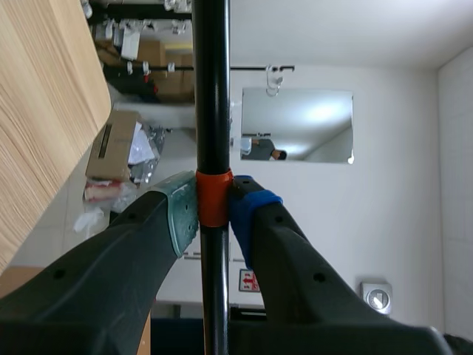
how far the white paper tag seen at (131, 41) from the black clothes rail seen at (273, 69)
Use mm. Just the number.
938
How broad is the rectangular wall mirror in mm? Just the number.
615
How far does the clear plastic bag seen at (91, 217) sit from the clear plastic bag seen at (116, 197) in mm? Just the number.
203
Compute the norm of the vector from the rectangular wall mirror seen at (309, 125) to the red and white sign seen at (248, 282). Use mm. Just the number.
1365
